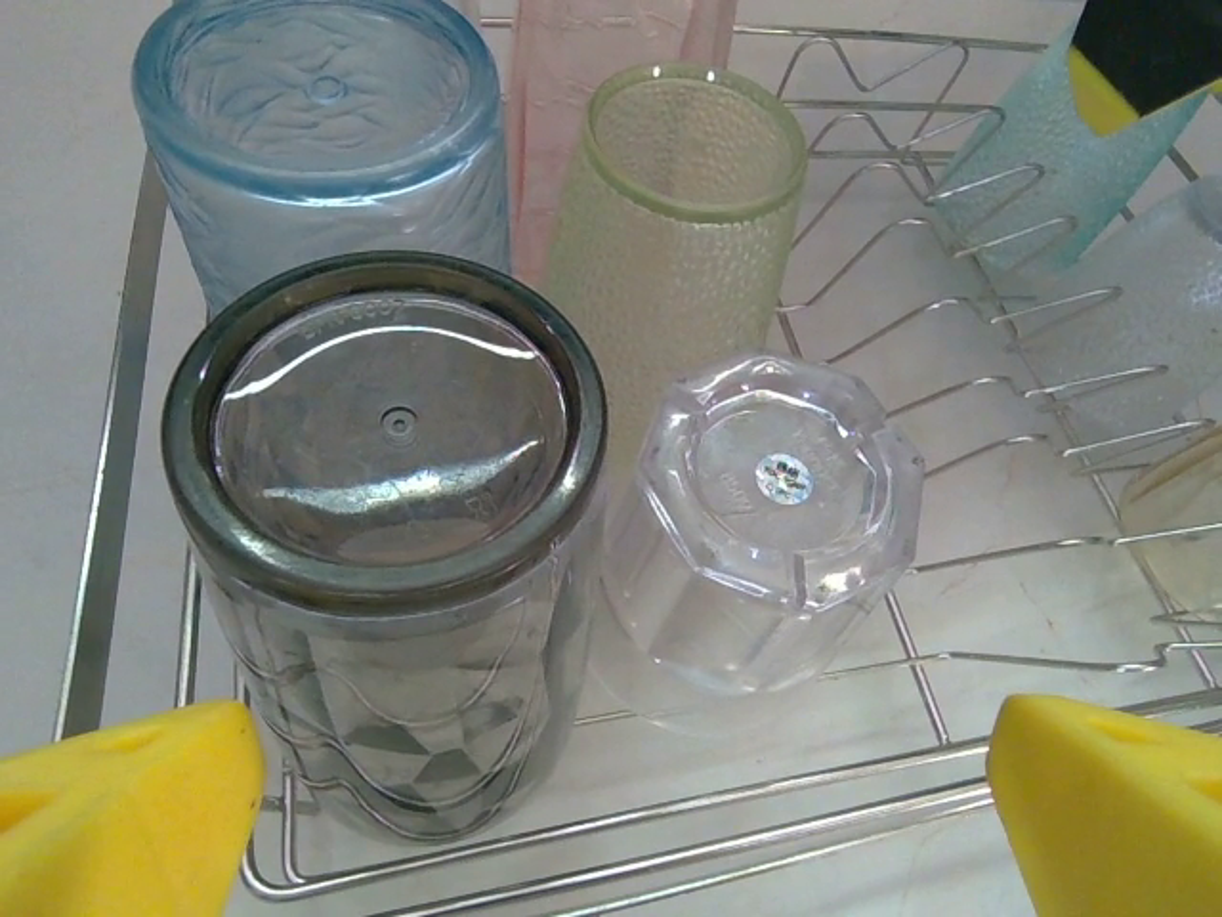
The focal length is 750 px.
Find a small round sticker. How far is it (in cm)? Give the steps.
Location: (787, 482)
Edge pixels: (763, 458), (805, 500)
Size in pixels = sqrt((805 - 763)^2 + (500 - 458)^2) = 59 px
Real size ≈ 1.3 cm
Distance = focal length * real size / size in pixels = 750 * 1.3 / 59 = 16.5 cm
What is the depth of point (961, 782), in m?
0.251
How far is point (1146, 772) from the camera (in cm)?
6.9
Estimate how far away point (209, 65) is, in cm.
14.7
